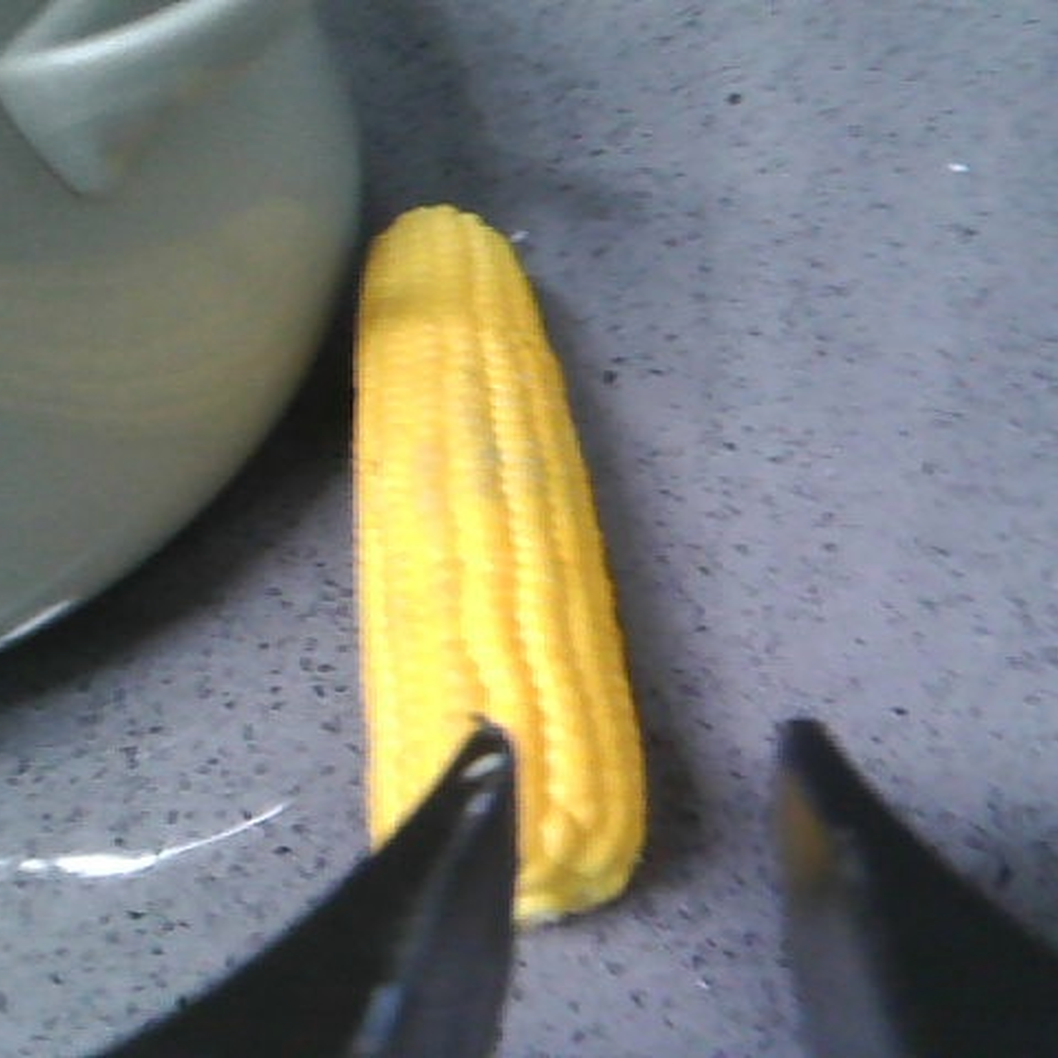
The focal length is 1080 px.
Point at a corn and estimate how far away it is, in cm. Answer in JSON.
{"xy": [481, 552], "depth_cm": 19.2}
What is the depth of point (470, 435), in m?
0.21
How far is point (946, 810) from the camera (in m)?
0.21
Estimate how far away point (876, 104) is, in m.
0.31
